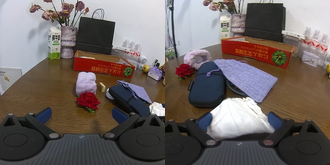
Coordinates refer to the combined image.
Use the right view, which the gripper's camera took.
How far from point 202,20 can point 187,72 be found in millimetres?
972

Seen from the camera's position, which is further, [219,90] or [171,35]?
[171,35]

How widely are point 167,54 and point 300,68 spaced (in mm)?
1983

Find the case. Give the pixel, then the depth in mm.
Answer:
(207, 86), 176 mm

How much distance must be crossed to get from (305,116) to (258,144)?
165 millimetres

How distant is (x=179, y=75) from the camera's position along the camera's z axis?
237 millimetres

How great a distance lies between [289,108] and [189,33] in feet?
4.813

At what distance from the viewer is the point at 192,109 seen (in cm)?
16.1

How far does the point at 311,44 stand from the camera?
0.478 m

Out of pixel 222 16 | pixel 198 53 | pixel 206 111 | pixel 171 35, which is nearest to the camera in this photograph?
pixel 206 111

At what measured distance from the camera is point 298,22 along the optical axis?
1.629 feet

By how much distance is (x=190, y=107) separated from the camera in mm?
164

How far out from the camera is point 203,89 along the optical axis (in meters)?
0.170

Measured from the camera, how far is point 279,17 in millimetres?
454

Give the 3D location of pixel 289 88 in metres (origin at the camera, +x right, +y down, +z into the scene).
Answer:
(0.115, 0.013, 0.250)

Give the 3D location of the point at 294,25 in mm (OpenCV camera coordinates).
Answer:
(318, -385, 525)

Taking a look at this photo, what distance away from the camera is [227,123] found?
0.107 metres

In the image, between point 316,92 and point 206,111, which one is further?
point 316,92
